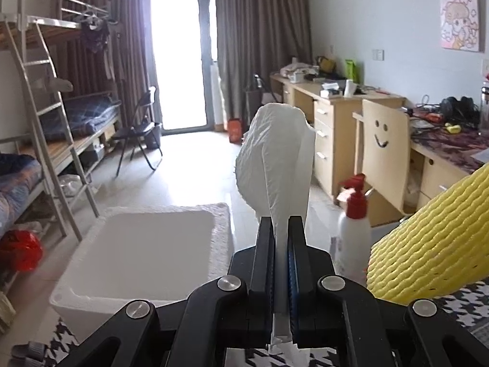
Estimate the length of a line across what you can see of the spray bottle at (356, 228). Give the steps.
Physical size ~ 4.0 cm
Edge pixels: (338, 227), (371, 230)
Size in pixels = sqrt((371 - 338)**2 + (230 - 227)**2) = 33 px
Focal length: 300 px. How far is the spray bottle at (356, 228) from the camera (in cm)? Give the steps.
Distance = focal length * physical size / size in pixels = 300 * 4.0 / 33 = 36.4 cm
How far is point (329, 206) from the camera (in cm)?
202.3
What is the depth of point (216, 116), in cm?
376.7
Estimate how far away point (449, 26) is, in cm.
133.5
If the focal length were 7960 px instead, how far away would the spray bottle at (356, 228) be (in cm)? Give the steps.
Distance = focal length * physical size / size in pixels = 7960 * 4.0 / 33 = 964.8 cm
